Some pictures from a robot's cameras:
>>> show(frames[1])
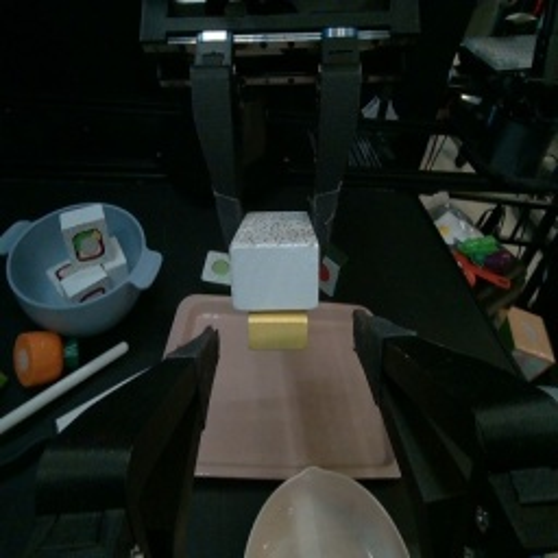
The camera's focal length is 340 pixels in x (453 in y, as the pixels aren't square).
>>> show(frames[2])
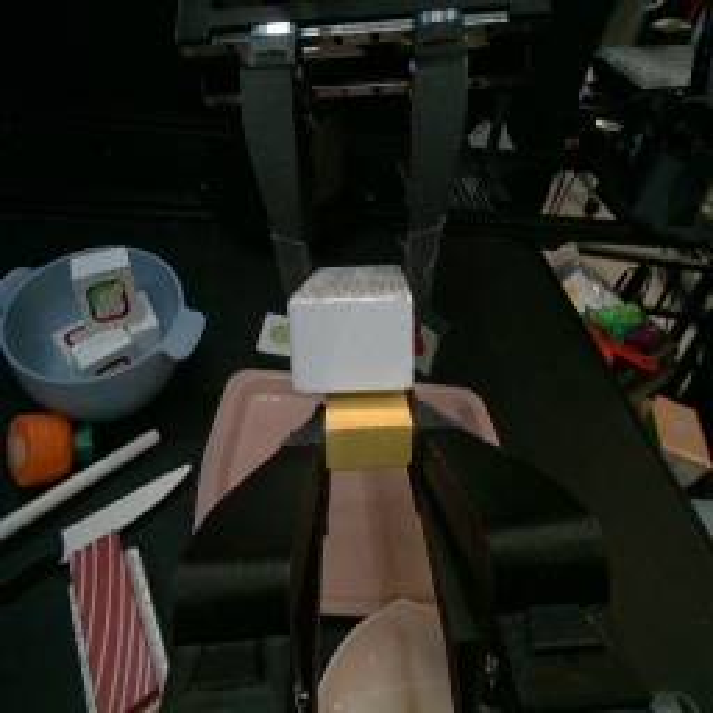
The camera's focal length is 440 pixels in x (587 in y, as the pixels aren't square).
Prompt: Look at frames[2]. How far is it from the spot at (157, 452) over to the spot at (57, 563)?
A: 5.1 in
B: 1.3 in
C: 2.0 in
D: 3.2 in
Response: D

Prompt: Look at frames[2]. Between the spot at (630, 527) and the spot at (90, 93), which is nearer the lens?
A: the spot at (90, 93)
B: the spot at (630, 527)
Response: B

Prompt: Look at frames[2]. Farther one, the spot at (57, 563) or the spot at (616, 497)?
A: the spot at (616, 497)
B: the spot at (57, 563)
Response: A

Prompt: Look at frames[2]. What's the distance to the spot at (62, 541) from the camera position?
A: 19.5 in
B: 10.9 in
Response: B

